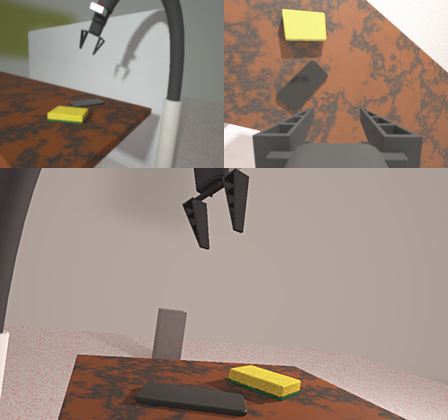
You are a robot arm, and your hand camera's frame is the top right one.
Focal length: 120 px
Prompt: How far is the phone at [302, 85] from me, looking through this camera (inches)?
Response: 14.1 inches

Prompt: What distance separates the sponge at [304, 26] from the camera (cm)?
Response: 32.3 centimeters

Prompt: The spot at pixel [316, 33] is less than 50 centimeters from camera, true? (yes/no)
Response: yes

